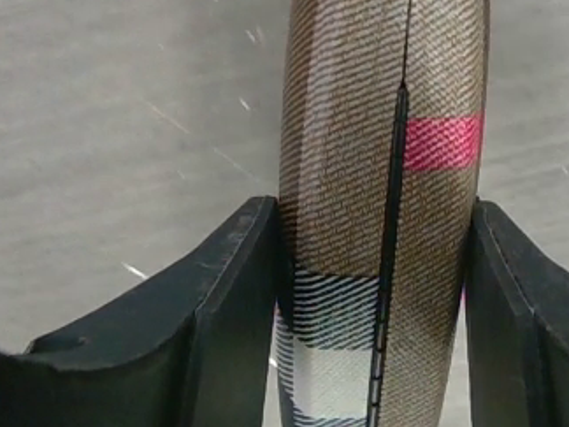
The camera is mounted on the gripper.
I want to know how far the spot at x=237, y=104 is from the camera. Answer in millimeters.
228 mm
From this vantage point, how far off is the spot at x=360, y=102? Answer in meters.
0.110 m
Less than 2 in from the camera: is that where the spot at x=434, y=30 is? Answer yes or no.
no
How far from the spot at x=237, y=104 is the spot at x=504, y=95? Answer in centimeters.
8.8 cm
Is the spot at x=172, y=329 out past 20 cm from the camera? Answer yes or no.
no
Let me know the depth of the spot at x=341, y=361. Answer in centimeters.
13.1 cm
